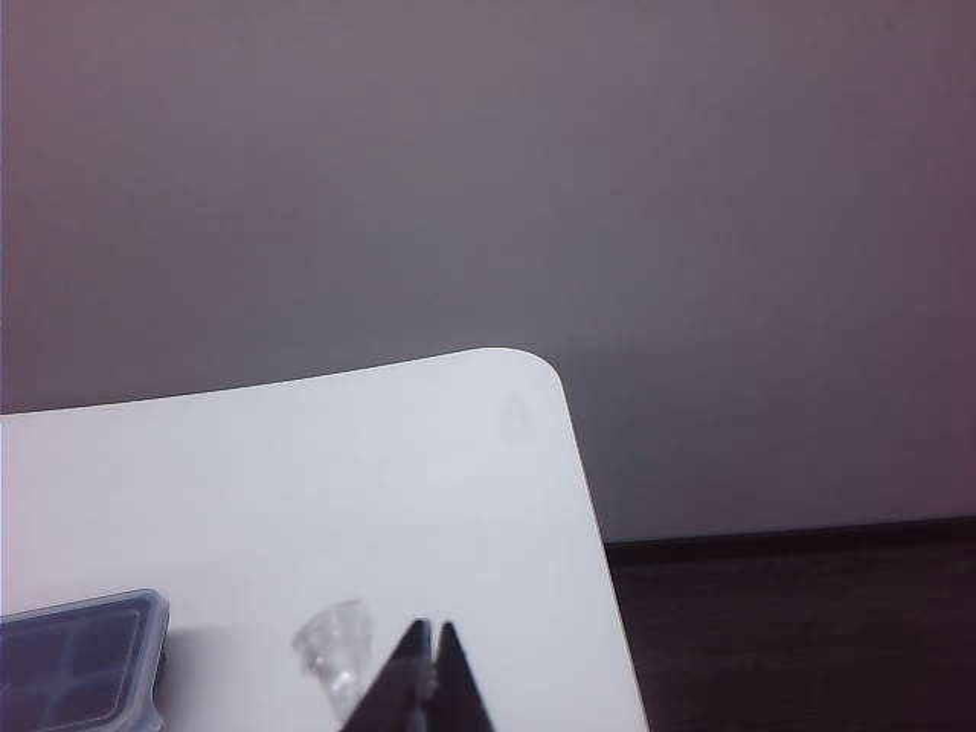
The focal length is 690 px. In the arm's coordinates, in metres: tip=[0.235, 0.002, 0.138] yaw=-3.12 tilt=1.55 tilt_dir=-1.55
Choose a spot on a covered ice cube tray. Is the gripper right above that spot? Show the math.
Covered ice cube tray: at (67, 661)
Going straight down, the gripper lands: below the picture
Offset right in the picture ≈ -0.183 m
Offset up in the picture ≈ 0.112 m
Picture right, in the arm's axes = (cos(yaw), sin(yaw)) = (cos(-3.12), sin(-3.12)) = (-1.000, -0.022)
Picture up, in the arm's axes = (-sin(yaw), cos(yaw)) = (0.022, -1.000)
Move = offset right · picture right + offset up · picture up = -0.183 · (-1.000, -0.022) + 0.112 · (0.022, -1.000) = (0.185, -0.108) m
Target = tip + move = (0.235, 0.002) + (0.185, -0.108) = (0.420, -0.106) m
Distance to move = √(0.185² + (-0.108)²) = 0.214 m
Lined up (within 0.02 m)? 0.214 ≥ 0.02, so no
